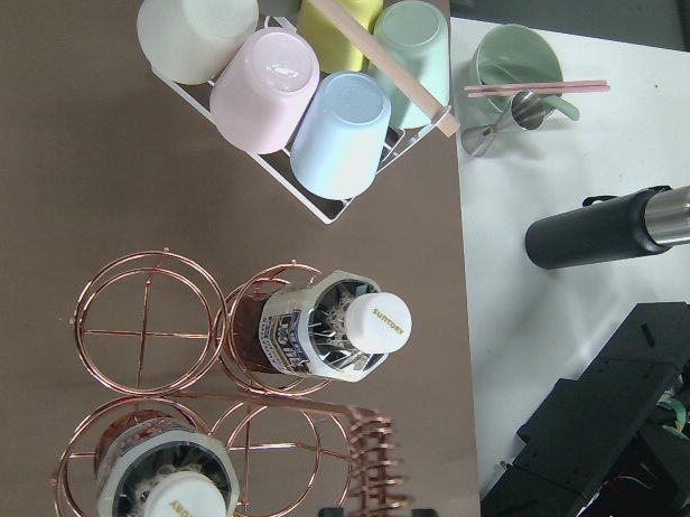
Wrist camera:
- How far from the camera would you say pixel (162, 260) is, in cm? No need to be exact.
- Approx. 48 centimetres.
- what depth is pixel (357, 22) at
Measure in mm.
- Approx. 372 millimetres.
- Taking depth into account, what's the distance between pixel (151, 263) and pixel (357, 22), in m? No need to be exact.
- Approx. 0.27 metres.
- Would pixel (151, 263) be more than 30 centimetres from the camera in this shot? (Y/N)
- Y.
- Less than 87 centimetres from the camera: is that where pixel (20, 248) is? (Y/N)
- Y.
